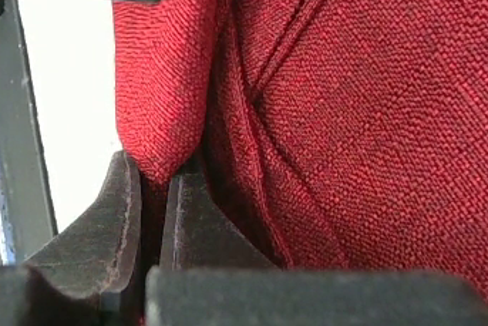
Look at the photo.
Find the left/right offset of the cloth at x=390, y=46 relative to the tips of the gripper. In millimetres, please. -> right by 44 millimetres
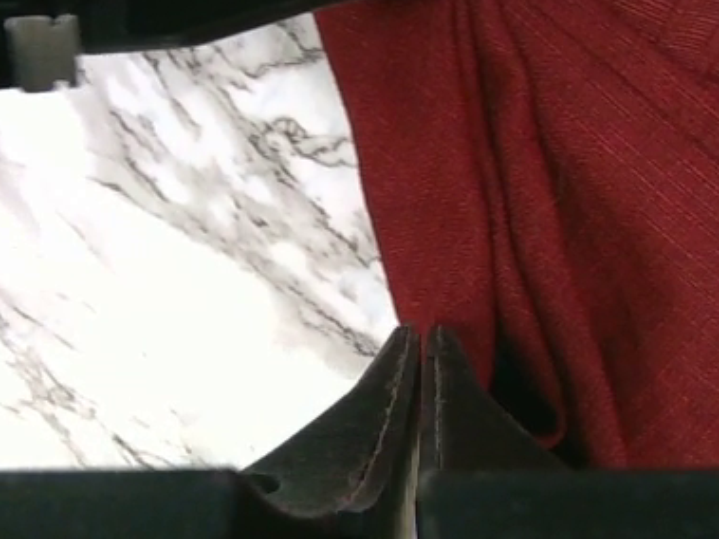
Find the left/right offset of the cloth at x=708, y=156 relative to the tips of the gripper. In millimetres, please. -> right by 60 millimetres
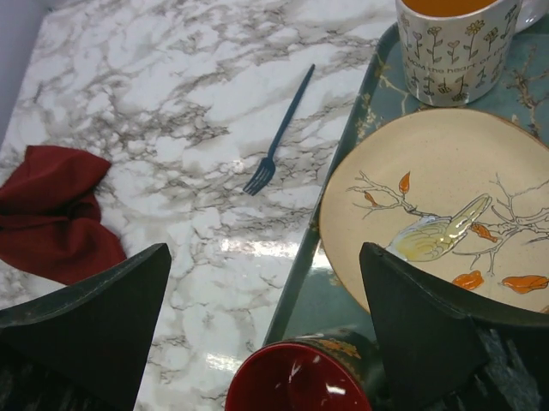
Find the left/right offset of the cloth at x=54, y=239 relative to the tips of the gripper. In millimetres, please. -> left by 292 millimetres
